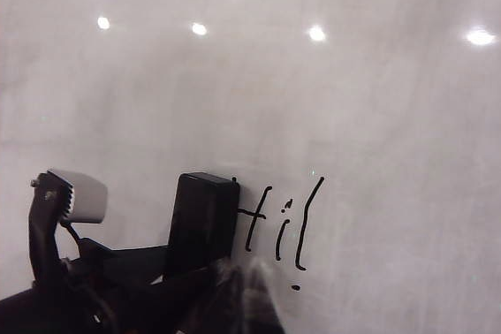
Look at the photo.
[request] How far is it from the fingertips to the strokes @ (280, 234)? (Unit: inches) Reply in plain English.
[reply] The separation between the fingertips and the strokes @ (280, 234) measures 8.5 in.
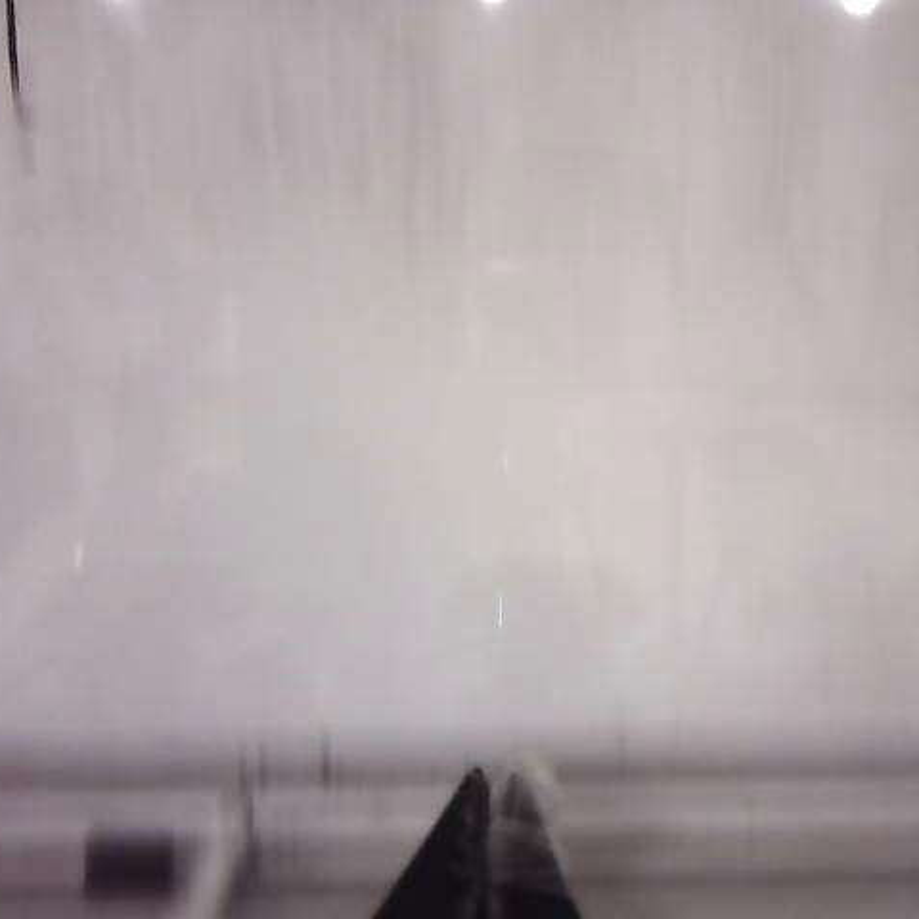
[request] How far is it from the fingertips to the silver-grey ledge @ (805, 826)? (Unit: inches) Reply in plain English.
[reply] The separation between the fingertips and the silver-grey ledge @ (805, 826) measures 12.4 in.
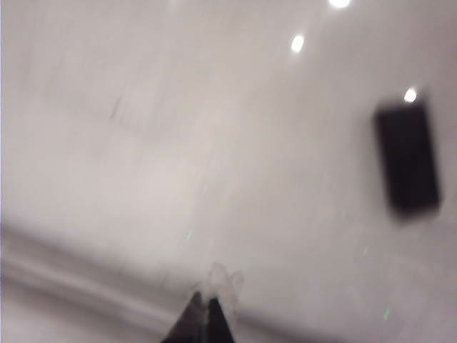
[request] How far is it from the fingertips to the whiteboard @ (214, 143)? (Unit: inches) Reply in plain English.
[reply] The separation between the fingertips and the whiteboard @ (214, 143) measures 7.5 in.
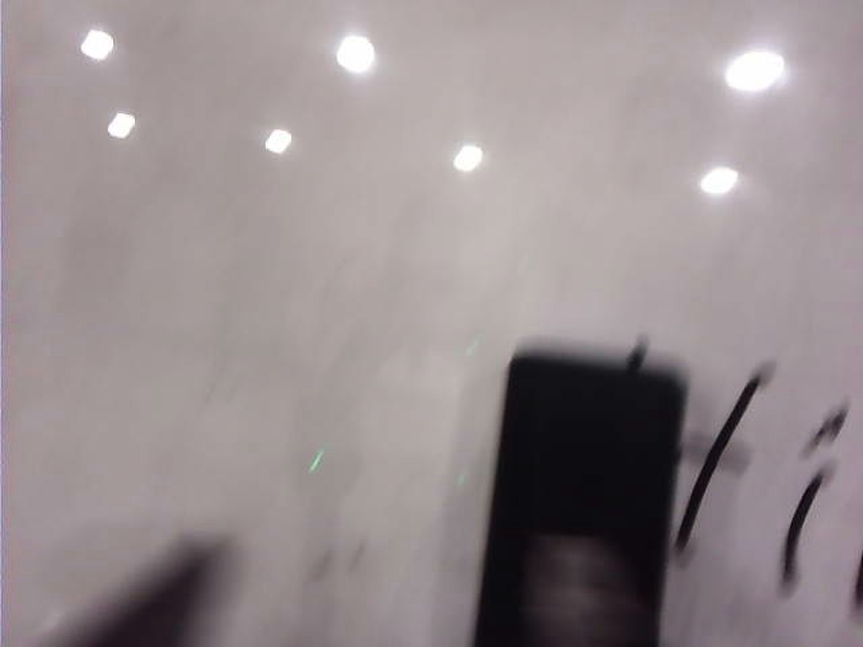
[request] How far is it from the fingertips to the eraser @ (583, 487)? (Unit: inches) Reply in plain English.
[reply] The separation between the fingertips and the eraser @ (583, 487) measures 3.1 in.
